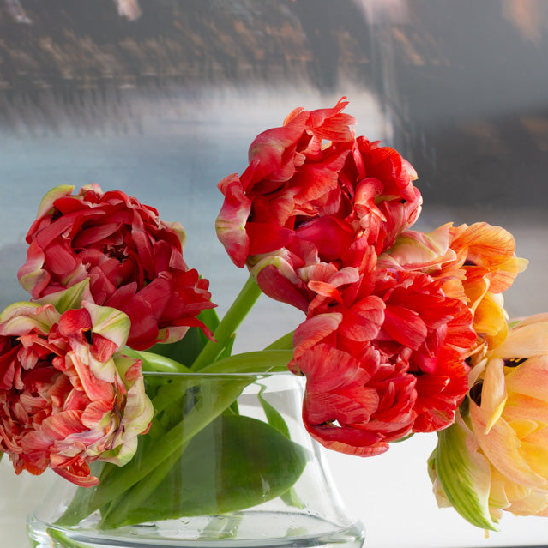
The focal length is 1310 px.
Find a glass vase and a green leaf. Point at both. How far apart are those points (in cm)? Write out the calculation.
Glass vase: pixel (202, 520), depth ≈ 63.8 cm
Green leaf: pixel (218, 473), depth ≈ 63.8 cm
Offset across the image ≈ 2.4 cm
Depth offset = 63.8 - 63.8 = 0.0 cm
Total distance = sqrt(offset across the image^2 + depth offset^2) = sqrt(2.4^2 + 0.0^2) = 2.4 cm
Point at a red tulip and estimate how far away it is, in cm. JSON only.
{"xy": [115, 261], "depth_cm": 61.7}
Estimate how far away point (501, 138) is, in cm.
85.3
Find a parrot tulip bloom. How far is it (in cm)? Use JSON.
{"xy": [314, 204], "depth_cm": 59.2}
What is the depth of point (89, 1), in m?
0.799
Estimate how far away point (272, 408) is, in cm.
66.8
